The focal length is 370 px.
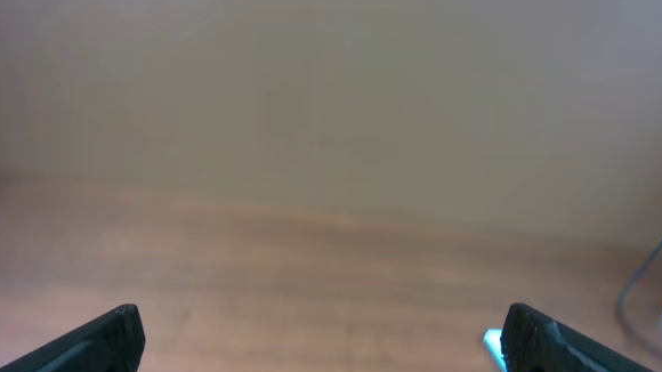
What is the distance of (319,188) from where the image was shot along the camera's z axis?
0.648 m

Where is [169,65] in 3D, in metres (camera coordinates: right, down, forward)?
(-0.244, -0.182, 0.556)

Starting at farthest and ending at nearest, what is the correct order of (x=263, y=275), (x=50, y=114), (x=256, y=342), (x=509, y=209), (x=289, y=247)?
(x=509, y=209) → (x=50, y=114) → (x=289, y=247) → (x=263, y=275) → (x=256, y=342)

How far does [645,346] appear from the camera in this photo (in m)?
0.451

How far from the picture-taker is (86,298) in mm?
366

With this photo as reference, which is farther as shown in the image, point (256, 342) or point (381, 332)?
point (381, 332)

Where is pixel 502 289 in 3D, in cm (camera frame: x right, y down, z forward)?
(24.1, 14.5, 51.6)

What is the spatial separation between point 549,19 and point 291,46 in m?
0.395

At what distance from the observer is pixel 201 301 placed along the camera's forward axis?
391 mm

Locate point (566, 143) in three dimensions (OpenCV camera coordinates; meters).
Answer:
(0.411, -0.074, 0.647)

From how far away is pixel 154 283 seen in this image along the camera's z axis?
0.405 metres

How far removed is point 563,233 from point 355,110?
0.479 metres

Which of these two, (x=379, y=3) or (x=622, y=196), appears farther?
(x=622, y=196)

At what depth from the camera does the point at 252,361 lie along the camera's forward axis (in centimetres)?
33.1

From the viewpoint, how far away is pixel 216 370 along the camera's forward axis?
1.030 ft

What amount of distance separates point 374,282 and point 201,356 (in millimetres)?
234

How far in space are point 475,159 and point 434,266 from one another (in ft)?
0.716

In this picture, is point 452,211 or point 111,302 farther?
point 452,211

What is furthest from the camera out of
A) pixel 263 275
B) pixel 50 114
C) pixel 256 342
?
pixel 50 114

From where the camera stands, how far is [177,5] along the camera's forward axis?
527mm

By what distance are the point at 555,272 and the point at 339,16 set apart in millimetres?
522

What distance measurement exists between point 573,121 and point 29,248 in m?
0.816

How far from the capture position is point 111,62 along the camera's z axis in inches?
21.63
